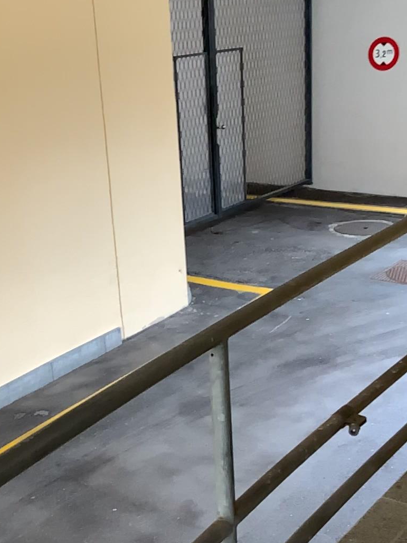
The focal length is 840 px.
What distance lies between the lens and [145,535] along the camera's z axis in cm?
412

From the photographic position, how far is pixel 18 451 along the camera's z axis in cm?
128

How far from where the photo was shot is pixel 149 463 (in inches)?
194

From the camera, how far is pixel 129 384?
1638 mm
